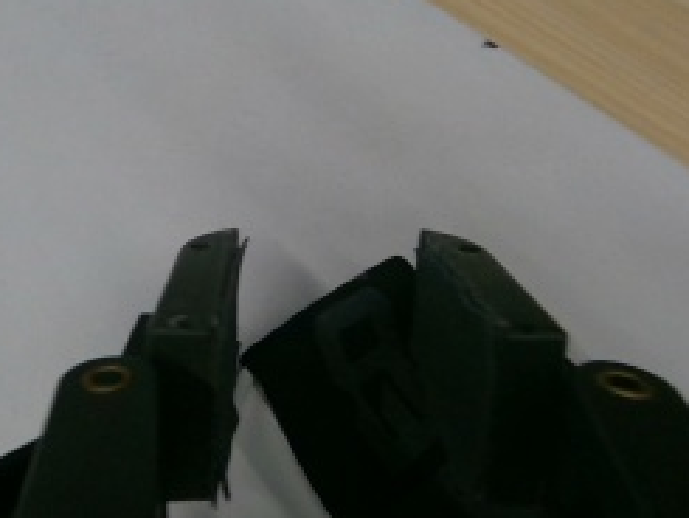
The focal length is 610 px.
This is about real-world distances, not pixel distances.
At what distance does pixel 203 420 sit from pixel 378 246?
0.213 feet

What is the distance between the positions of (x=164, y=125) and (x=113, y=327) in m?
0.049

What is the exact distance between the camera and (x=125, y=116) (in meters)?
0.135

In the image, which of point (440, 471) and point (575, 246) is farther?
point (575, 246)

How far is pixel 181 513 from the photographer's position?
0.090 metres

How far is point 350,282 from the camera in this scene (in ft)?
0.346

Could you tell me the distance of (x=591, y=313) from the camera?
124 millimetres

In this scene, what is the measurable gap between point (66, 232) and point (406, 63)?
0.088 metres

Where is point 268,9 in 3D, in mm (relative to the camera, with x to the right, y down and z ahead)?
(-20, -64, 153)

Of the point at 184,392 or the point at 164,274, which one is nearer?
the point at 184,392

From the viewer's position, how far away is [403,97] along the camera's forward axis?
144 mm

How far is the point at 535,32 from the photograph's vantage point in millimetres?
188

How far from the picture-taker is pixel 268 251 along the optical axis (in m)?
0.123

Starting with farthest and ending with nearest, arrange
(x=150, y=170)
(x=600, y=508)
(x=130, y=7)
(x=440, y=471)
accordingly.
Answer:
1. (x=130, y=7)
2. (x=150, y=170)
3. (x=440, y=471)
4. (x=600, y=508)

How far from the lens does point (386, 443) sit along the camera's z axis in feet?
0.340

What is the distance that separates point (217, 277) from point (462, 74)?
9.3cm

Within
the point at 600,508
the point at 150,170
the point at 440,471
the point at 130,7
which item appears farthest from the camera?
the point at 130,7

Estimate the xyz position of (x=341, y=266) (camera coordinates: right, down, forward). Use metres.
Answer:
(-0.001, 0.001, 0.123)

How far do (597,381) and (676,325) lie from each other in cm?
6.7

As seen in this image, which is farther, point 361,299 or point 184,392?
point 361,299

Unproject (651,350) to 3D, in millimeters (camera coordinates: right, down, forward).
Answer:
(56, 17, 122)

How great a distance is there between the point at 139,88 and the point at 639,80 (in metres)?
0.139

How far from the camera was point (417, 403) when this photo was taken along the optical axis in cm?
10.6
